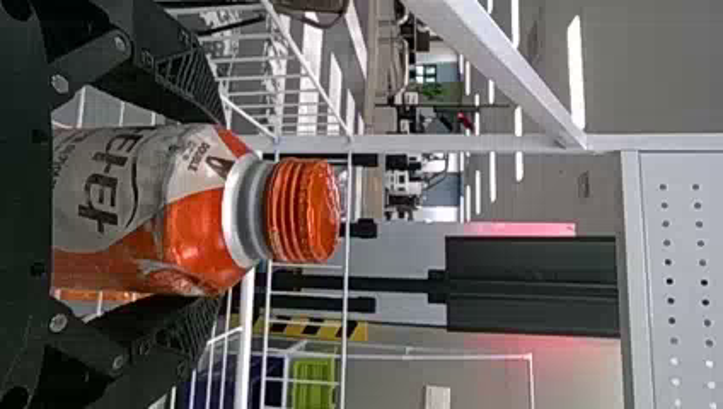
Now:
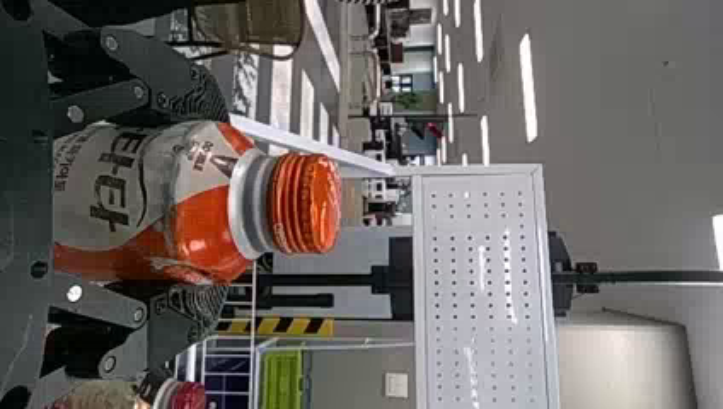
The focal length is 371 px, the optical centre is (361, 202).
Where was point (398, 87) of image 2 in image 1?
[421, 78]
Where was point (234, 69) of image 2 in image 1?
[264, 45]
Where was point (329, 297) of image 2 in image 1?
[371, 301]
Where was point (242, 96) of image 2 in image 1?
[272, 76]
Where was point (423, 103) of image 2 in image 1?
[448, 94]
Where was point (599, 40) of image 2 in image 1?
[672, 18]
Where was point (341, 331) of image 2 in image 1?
[377, 336]
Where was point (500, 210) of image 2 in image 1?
out of view
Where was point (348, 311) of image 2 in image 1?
[388, 315]
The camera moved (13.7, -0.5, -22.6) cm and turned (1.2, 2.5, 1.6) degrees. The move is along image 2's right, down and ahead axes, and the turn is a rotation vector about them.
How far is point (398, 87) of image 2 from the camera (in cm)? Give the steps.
Match in image 1: (421, 78)
Lens distortion: small
Without the rotation = (421, 78) rotated by (-1.2, -2.5, -1.6) degrees = (401, 86)
Shift in x = 401 - 398 = 3 px, too small to triangulate
Estimated depth ~ 994.0 cm
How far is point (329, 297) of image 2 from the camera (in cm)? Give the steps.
Match in image 1: (371, 301)
Lens distortion: small
Without the rotation = (371, 301) rotated by (-1.2, -2.5, -1.6) degrees = (358, 309)
Shift in x = 358 - 329 = 29 px
Pixels from centre = 358 - 361 = -3 px
Depth = (focal length * move right - pixels from centre * move ahead) / shift = (371 * 13.7 - (-3) * (-22.6)) / 29 = (5082.7 - 67.8) / 29 = 5014.9 / 29 = 172.9 cm
